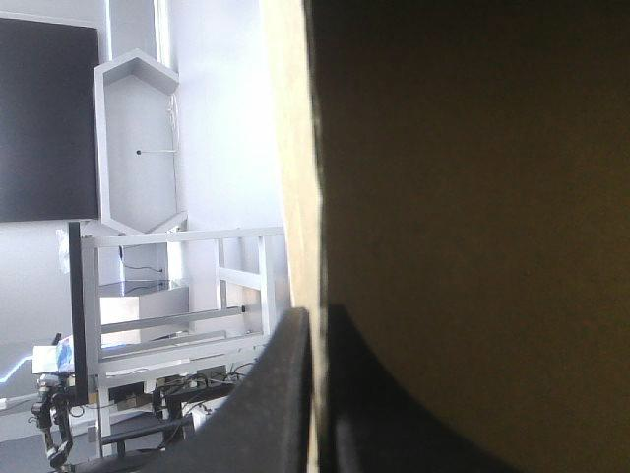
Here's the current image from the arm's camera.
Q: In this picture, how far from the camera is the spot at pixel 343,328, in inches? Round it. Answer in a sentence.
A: The depth of the spot at pixel 343,328 is 4 in.
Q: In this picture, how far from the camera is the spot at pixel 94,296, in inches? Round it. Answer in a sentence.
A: The depth of the spot at pixel 94,296 is 93 in.
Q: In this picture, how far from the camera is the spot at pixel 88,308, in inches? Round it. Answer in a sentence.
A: The depth of the spot at pixel 88,308 is 90 in.
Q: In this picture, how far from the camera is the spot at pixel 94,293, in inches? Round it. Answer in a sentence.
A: The depth of the spot at pixel 94,293 is 93 in.
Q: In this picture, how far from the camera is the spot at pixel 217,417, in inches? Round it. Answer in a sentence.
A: The depth of the spot at pixel 217,417 is 3 in.
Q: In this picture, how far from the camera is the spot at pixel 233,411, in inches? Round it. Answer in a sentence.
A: The depth of the spot at pixel 233,411 is 3 in.
